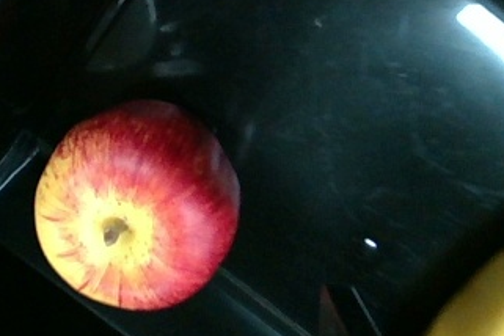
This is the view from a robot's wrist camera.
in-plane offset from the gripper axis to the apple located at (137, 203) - Left by 0.003 metres; up by 0.021 metres.
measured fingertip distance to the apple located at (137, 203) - 0.042 metres.
